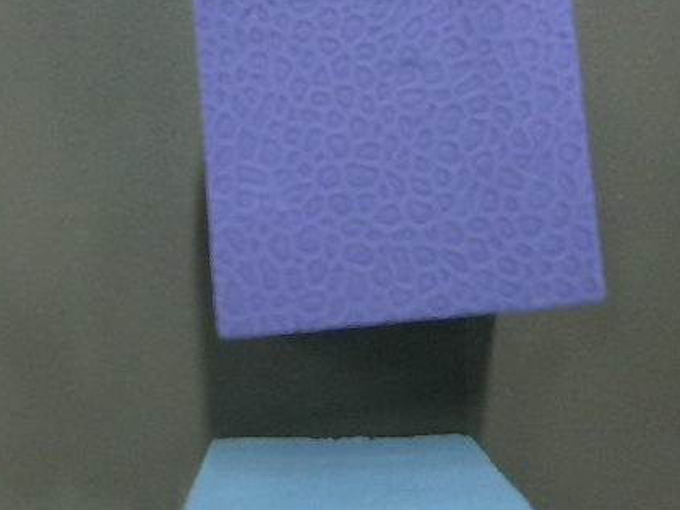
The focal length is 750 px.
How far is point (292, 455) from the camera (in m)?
0.157
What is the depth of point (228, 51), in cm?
11.9
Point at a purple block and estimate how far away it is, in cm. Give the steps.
Position in the image: (398, 172)
Opposite edges: (205, 149), (583, 114)
Span in pixels = √((583 - 205)² + (149 - 114)²) = 380 px
Real span ≈ 6.0 cm
Distance from the camera = focal length × real span / span in pixels = 750 × 6.0 / 380 = 11.8 cm
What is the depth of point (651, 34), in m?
0.182
